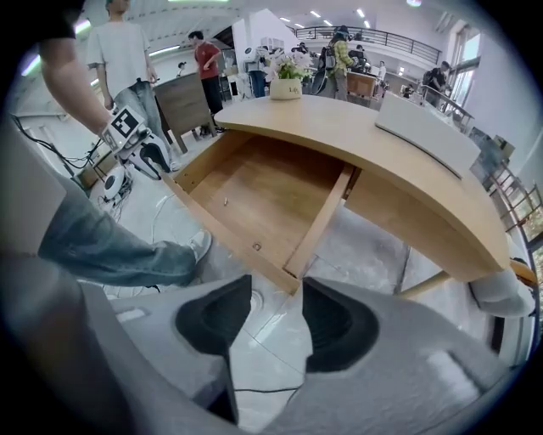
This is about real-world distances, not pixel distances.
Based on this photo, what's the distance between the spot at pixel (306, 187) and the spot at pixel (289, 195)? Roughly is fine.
0.04 meters
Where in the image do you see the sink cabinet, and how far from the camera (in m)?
The camera can't see the sink cabinet from here.
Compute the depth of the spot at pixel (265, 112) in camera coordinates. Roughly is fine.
0.28 meters
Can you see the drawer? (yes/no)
yes
